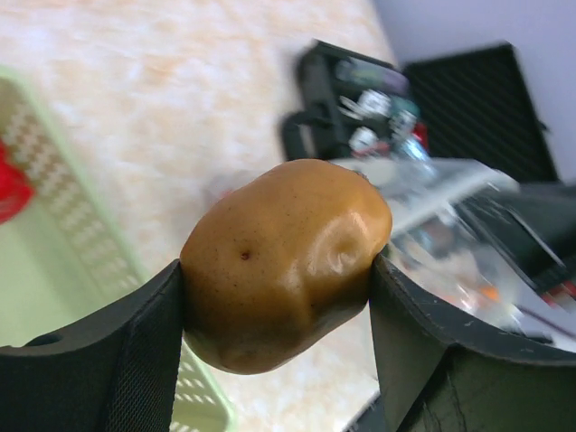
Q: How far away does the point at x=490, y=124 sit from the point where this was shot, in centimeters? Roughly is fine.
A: 67 centimeters
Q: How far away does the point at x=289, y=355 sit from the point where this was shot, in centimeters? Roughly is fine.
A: 13 centimeters
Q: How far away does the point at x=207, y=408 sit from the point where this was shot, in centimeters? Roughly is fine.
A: 29 centimeters
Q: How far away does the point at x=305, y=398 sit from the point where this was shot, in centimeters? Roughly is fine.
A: 43 centimeters
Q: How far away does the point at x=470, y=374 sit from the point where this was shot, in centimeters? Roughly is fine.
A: 7 centimeters
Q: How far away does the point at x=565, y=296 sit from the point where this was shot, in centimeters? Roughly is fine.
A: 25 centimeters
